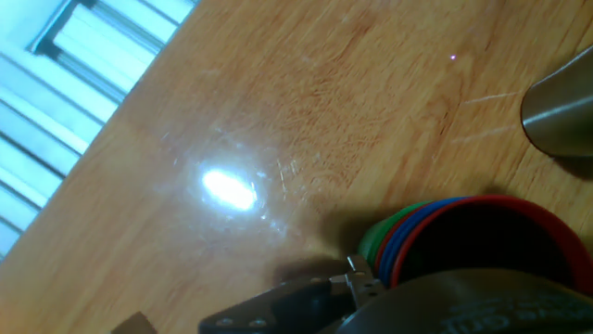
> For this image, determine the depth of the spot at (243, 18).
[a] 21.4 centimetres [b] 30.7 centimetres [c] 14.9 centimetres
b
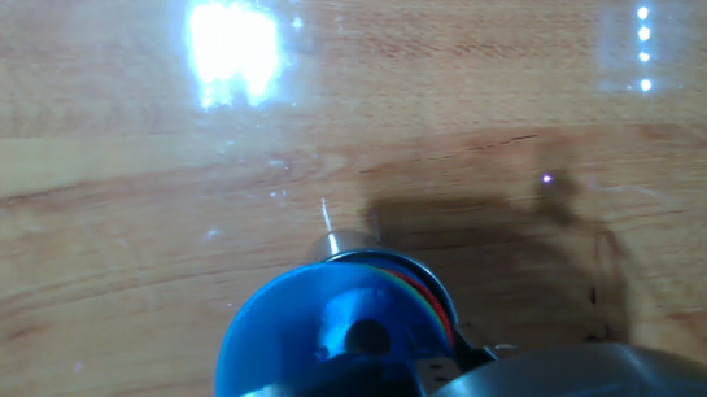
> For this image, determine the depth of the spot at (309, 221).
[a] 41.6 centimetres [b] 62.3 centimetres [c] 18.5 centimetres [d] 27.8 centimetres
a
